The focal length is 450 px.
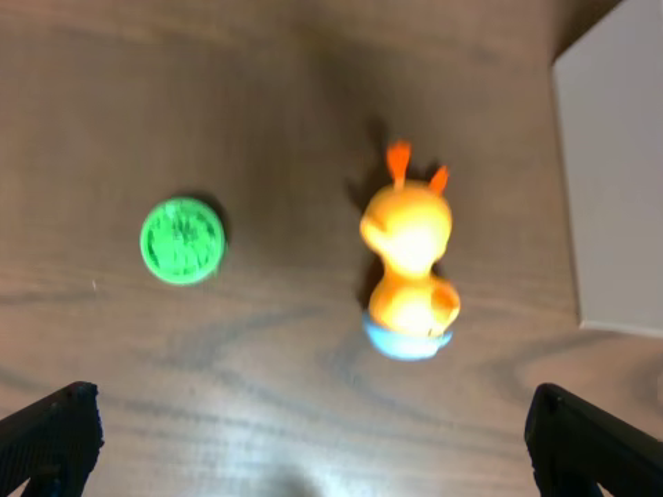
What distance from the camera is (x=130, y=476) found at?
0.920 ft

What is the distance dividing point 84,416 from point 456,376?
0.26 metres

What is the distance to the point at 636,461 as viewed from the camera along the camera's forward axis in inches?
2.64

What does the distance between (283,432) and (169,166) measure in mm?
194

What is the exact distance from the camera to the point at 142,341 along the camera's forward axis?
289 millimetres

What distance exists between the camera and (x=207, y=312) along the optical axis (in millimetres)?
294

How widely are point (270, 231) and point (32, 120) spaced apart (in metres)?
0.18

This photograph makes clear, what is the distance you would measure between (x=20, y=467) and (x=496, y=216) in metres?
0.30

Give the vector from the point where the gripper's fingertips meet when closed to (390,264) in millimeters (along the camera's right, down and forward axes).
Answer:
(40, -25, 170)

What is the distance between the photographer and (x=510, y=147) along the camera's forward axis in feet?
1.05

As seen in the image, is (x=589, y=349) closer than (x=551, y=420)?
No

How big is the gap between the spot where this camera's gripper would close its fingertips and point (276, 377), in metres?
0.21

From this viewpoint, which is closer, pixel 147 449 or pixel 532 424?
pixel 532 424

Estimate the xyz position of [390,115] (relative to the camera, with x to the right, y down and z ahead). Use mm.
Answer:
(40, -93, 316)

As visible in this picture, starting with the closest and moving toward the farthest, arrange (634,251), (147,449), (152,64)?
(634,251), (147,449), (152,64)

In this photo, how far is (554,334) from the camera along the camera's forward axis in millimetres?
310

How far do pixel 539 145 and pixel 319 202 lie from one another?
0.16 m

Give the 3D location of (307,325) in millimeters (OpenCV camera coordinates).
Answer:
(-17, 51, 298)

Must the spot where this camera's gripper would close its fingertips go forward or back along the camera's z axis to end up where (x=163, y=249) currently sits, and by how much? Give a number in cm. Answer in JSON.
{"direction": "forward", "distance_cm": 17.7}

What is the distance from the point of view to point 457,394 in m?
0.30

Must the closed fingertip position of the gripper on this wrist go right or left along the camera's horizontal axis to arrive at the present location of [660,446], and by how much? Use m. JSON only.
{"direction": "right", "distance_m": 0.055}

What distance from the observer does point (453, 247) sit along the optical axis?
310 millimetres

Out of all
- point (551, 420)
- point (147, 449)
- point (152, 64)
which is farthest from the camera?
point (152, 64)

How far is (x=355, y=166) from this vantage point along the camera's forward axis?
1.019ft

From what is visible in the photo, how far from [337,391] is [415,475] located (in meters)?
0.07

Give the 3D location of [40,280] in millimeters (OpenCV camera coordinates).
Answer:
(-194, 22, 287)
